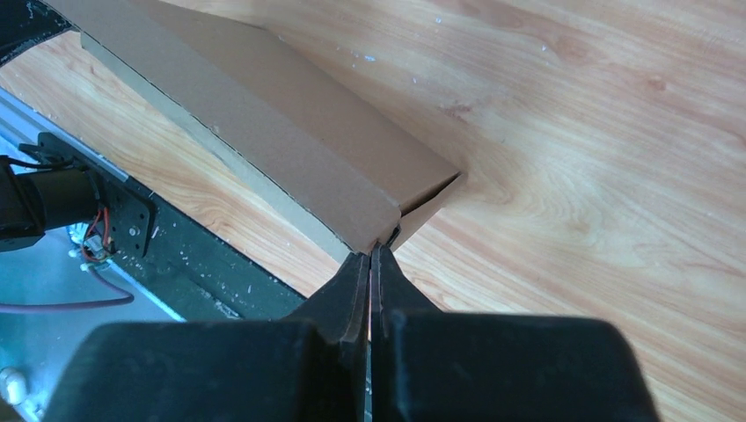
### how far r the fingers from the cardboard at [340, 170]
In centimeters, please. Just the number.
3.4

